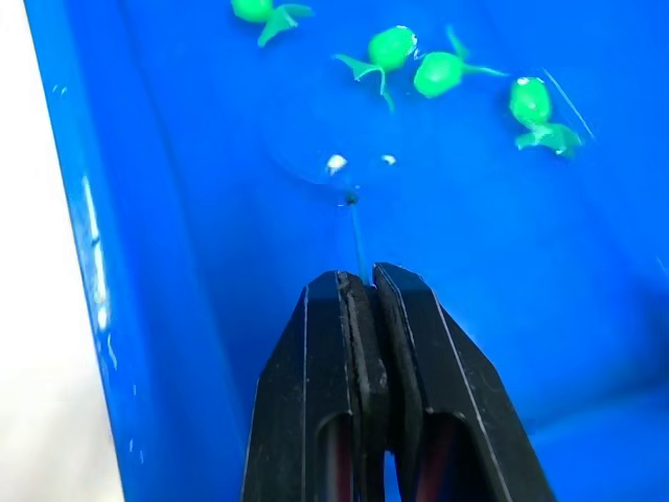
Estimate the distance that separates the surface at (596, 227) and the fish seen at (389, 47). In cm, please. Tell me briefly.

As the crow flies, the surface at (596, 227) to the fish seen at (389, 47) is 11.3 centimetres.

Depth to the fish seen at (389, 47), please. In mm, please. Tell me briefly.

Seen from the camera, the fish seen at (389, 47) lies at a depth of 171 millimetres.

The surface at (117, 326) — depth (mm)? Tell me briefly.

The z-distance from the camera to the surface at (117, 326) is 79 millimetres.

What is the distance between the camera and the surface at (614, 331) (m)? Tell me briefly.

Relative to the camera, the surface at (614, 331) sits at a depth of 0.155 metres.

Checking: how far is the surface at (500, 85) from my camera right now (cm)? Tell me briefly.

The estimated depth of the surface at (500, 85) from the camera is 17.8 centimetres.

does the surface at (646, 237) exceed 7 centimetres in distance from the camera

yes

